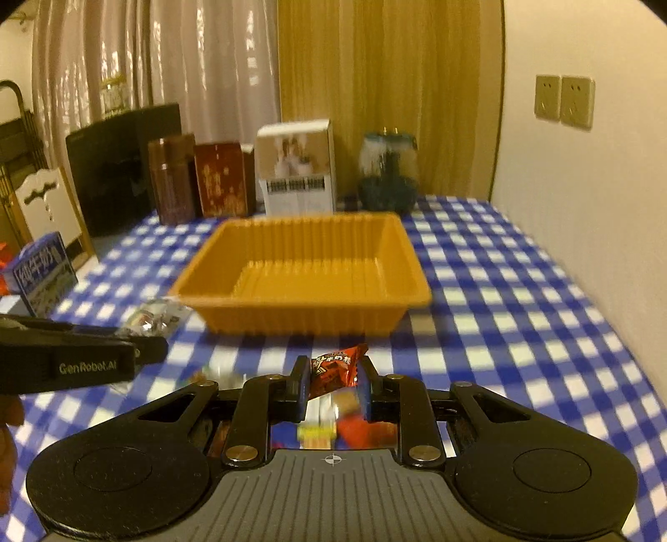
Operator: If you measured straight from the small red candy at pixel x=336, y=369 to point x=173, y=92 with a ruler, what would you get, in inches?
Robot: 67.9
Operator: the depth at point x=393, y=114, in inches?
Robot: 23.6
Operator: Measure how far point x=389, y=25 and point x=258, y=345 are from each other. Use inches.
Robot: 26.3
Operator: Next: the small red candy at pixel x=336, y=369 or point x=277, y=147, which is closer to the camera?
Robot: small red candy at pixel x=336, y=369
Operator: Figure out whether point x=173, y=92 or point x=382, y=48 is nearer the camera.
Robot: point x=382, y=48
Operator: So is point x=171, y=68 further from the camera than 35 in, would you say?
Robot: yes
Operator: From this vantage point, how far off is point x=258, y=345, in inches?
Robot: 13.1
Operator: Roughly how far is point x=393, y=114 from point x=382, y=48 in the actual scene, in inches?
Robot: 6.1
